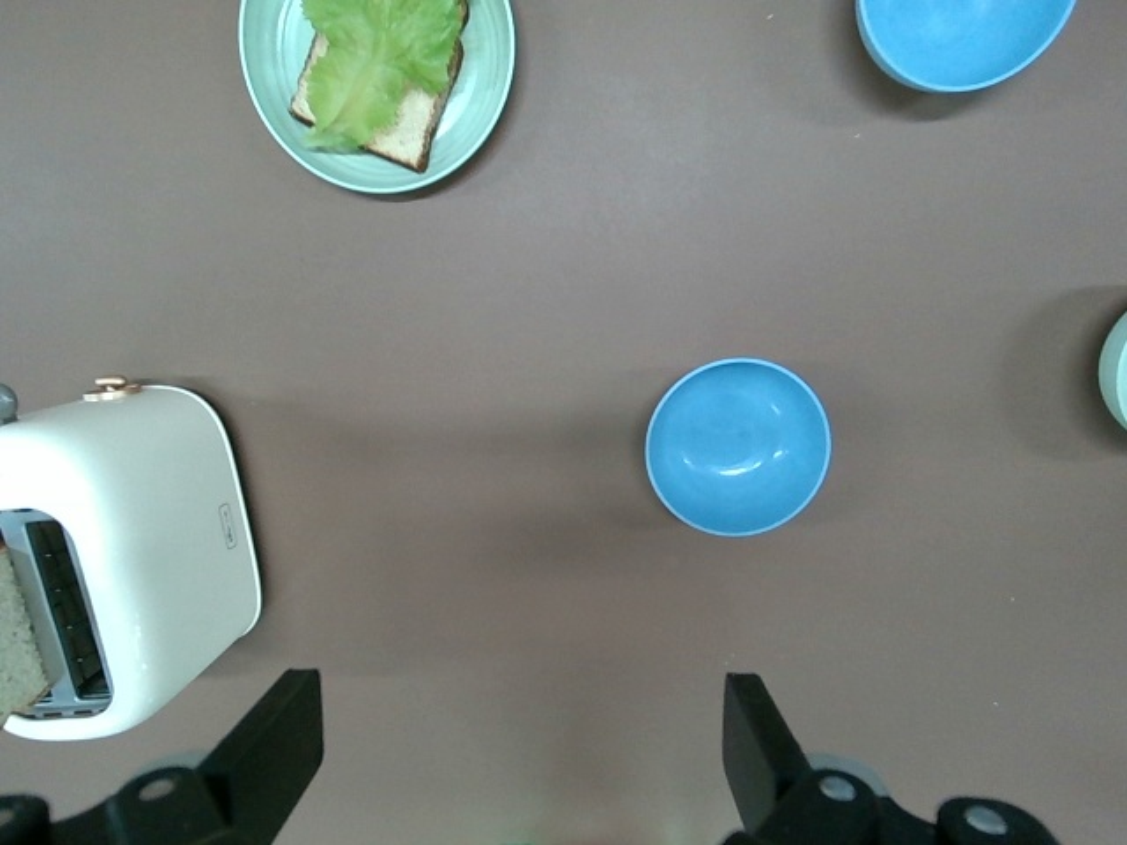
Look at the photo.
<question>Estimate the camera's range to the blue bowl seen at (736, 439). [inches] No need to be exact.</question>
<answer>About 21 in</answer>
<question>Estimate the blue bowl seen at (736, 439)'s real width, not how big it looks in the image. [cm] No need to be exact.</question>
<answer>About 13 cm</answer>
